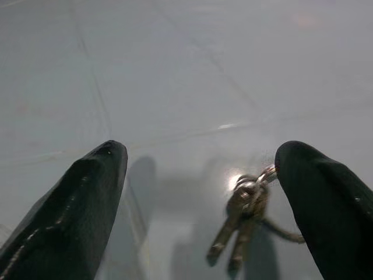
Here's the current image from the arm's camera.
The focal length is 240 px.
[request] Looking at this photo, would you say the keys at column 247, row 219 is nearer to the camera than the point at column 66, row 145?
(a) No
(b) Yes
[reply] (b)
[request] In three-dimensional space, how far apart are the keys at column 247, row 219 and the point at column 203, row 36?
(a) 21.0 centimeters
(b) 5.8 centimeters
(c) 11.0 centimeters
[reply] (a)
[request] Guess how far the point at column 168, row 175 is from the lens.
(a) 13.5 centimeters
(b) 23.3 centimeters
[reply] (a)
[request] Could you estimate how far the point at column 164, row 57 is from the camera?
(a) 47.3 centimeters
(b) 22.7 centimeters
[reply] (b)
